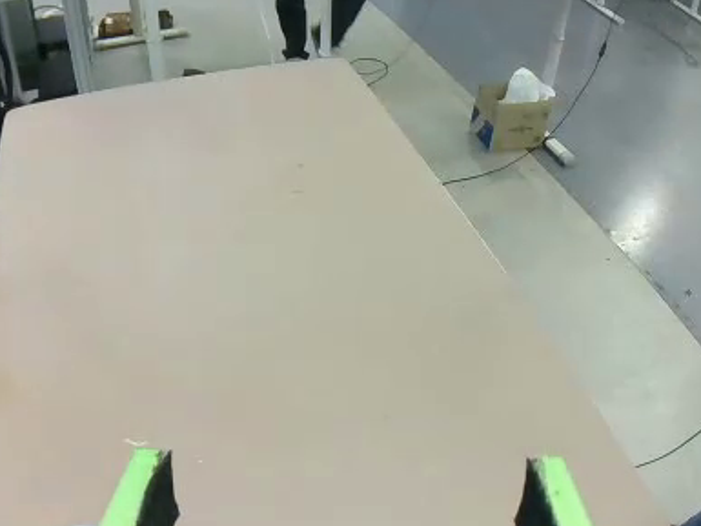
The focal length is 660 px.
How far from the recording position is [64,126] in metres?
0.955

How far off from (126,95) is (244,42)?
7.801 ft

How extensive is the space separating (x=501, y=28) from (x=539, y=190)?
1.567 metres

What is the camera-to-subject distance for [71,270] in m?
0.725

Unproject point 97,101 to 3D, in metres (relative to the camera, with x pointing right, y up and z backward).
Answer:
(-0.418, 0.270, -1.013)

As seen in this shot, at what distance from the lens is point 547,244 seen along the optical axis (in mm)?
2203

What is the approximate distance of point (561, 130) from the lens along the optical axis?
2.771 metres

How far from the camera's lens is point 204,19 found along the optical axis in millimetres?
3465

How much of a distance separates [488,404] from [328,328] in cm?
18.4

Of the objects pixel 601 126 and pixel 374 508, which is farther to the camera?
pixel 601 126

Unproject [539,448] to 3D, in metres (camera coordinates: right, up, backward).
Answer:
(0.180, -0.174, -0.587)

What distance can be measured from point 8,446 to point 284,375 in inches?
11.08

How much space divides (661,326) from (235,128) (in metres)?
1.581

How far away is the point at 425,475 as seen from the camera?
564mm

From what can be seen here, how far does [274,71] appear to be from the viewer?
1098 millimetres

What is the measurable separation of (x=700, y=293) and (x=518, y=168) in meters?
0.866

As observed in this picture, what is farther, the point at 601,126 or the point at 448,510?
the point at 601,126

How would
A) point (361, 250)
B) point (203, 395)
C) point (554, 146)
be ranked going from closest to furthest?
point (203, 395), point (361, 250), point (554, 146)

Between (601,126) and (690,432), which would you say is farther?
(601,126)

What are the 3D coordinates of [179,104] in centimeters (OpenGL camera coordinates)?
(-27.2, 25.4, -100.6)

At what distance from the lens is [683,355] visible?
186.2cm

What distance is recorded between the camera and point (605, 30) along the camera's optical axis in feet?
12.408

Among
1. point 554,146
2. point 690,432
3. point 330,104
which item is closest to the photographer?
point 330,104
